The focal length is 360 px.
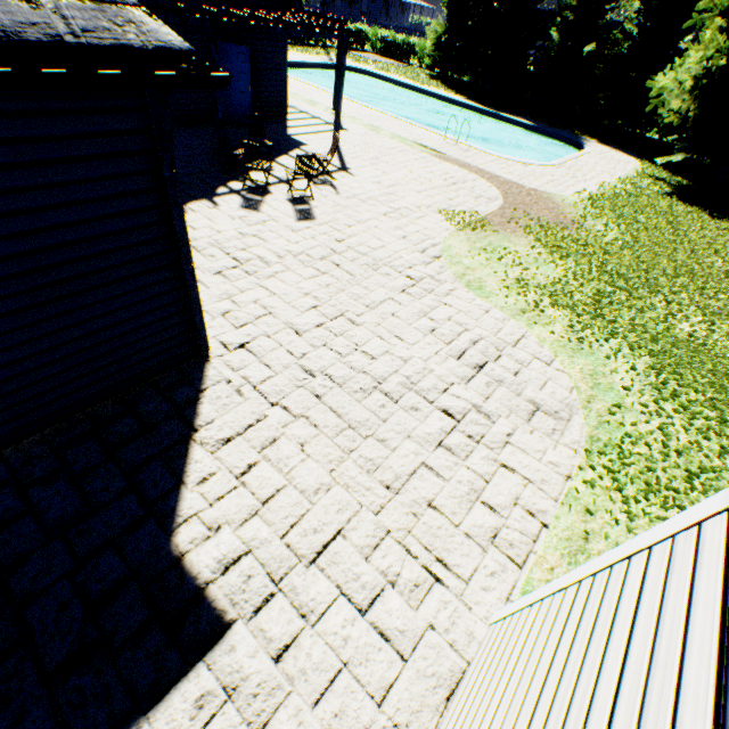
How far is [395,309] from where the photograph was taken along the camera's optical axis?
271 inches

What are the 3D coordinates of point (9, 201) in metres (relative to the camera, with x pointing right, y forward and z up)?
(-2.78, 2.86, 1.28)

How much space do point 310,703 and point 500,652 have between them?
1.57m

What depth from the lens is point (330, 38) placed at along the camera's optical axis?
11.4m

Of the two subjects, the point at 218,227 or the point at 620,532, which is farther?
the point at 218,227

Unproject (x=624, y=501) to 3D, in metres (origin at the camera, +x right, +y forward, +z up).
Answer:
(3.34, 4.68, -1.76)

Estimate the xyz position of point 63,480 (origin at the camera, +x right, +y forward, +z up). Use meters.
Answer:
(-3.15, 3.81, -1.21)

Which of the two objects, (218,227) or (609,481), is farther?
(218,227)

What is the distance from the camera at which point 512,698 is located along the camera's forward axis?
2.22 meters

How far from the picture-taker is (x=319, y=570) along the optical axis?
11.8 feet

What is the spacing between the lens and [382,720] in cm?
292

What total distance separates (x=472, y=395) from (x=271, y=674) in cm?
412

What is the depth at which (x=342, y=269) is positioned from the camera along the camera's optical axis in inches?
298

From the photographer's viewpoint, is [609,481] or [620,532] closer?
[620,532]

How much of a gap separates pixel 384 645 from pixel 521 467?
2715mm

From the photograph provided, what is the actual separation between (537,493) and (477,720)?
2.70 m

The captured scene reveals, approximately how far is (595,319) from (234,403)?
7.37 meters

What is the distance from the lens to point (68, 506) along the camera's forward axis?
12.0ft

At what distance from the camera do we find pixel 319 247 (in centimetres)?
803

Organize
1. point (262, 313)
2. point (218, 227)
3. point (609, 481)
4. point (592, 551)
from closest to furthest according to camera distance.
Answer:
point (592, 551) → point (609, 481) → point (262, 313) → point (218, 227)

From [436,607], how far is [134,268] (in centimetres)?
464

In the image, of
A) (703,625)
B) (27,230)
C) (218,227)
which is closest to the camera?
(703,625)

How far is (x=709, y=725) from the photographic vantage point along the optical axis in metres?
1.09
